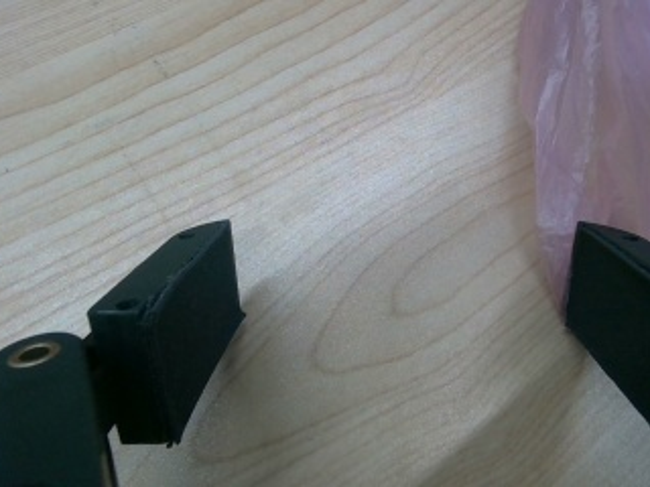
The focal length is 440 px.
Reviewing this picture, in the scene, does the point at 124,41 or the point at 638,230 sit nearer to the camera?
the point at 638,230

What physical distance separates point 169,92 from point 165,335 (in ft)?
0.315

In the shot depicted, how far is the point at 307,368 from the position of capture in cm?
9.9

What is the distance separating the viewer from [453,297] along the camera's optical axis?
0.336 feet

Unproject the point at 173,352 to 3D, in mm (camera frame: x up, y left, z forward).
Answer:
(-16, 23, 69)

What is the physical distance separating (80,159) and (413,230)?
0.095m

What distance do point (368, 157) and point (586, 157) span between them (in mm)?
55

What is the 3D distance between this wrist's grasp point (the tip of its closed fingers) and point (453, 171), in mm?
32

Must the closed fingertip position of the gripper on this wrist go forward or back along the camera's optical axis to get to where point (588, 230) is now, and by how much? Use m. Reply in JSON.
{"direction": "back", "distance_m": 0.031}

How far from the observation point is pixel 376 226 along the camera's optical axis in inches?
4.43

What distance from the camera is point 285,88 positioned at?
13.6cm

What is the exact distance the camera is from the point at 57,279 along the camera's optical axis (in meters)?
0.114

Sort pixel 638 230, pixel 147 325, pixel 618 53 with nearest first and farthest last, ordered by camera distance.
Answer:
pixel 147 325, pixel 638 230, pixel 618 53

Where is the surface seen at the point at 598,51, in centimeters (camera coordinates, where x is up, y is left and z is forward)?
(5.5, -7.8, 11.8)

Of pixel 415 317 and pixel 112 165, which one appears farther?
pixel 112 165

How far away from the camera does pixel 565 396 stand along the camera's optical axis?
0.297ft

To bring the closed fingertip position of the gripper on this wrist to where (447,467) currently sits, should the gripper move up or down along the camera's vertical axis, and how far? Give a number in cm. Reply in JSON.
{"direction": "down", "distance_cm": 3.8}

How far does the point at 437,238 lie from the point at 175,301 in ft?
0.215

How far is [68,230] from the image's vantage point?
0.393ft

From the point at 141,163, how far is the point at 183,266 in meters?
0.066

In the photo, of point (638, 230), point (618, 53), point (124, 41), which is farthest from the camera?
point (124, 41)

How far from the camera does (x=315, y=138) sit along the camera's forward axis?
0.127m

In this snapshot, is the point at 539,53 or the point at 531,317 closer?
the point at 531,317

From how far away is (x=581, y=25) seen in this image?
0.122 m

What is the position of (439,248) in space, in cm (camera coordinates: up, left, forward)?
(-0.1, -2.9, 10.8)

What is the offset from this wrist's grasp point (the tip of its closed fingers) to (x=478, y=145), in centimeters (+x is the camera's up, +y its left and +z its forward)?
(3.6, -2.3, 0.9)

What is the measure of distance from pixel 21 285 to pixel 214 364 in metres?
0.062
